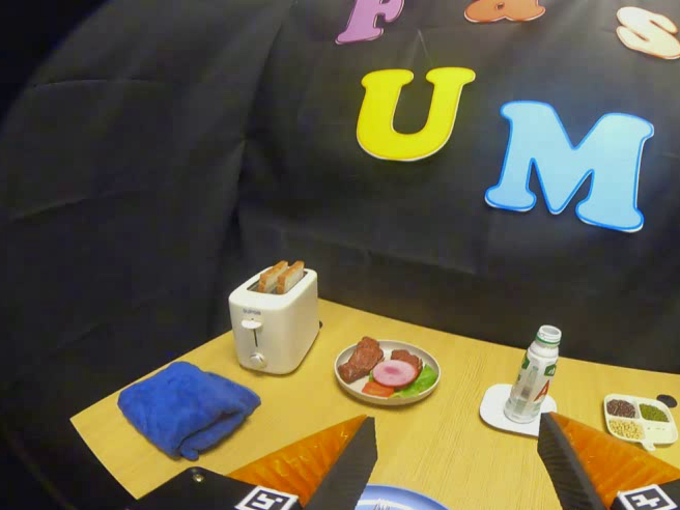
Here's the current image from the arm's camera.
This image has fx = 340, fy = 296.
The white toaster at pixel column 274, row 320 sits 59.7 centimetres from the camera.
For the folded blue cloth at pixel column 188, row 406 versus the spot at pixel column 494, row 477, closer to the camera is the spot at pixel column 494, row 477.
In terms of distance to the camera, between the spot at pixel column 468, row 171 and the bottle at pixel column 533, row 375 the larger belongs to the spot at pixel column 468, row 171.
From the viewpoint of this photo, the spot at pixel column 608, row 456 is 6.6 centimetres away.
